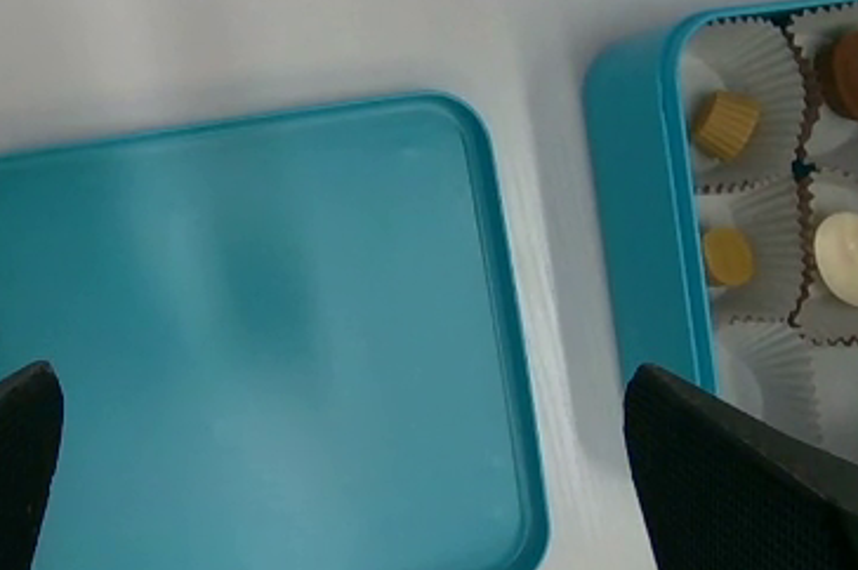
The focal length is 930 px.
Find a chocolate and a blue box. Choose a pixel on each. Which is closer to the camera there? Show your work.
Chocolate: pixel (856, 76), depth ≈ 35.7 cm
Blue box: pixel (635, 123), depth ≈ 31.9 cm
Compare the depths: 31.9 < 35.7
Closer to the camera: blue box
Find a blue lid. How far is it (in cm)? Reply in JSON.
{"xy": [269, 305], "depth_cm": 32.4}
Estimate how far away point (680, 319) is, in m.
0.313
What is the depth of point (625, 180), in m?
0.330
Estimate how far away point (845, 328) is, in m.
0.353
